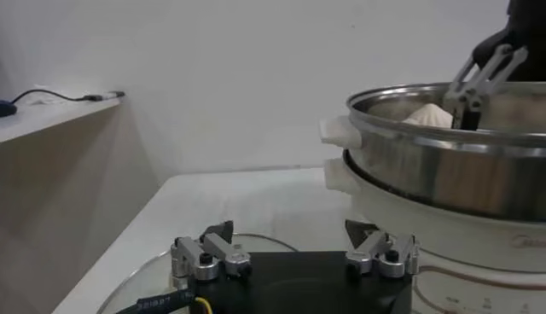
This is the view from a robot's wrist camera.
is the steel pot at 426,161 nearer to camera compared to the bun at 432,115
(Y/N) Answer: Y
